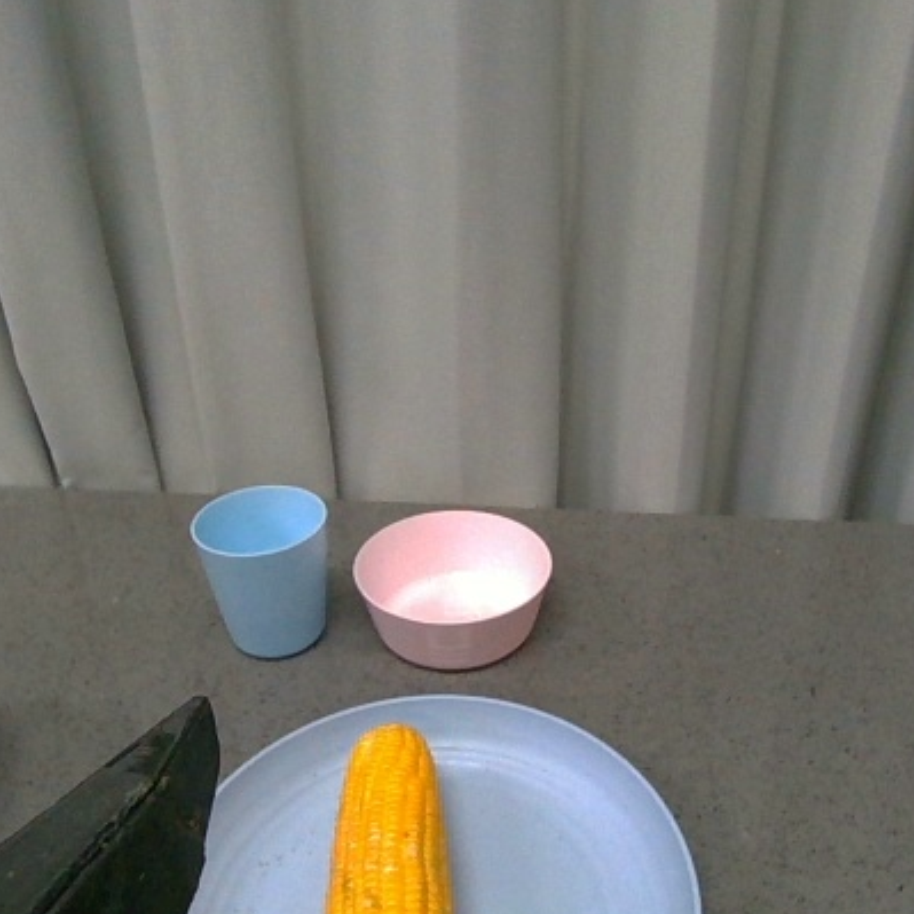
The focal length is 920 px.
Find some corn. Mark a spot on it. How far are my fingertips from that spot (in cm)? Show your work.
Where the fingertips would meet: at (572, 720), depth ≈ 10.0 cm
Corn: at (390, 892), depth ≈ 34.6 cm
Ahead = object depth - fingertip depth = 34.6 - 10.0 = 24.6 cm
Right of the fingertips ≈ -5.0 cm
Down from the fingertips ≈ 12.1 cm
Distance = √(ahead² + right² + down²) = √(24.6² + (-5.0)² + 12.1²) = 27.9 cm
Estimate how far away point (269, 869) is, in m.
0.40
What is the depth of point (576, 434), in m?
0.69
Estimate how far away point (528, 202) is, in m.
0.59
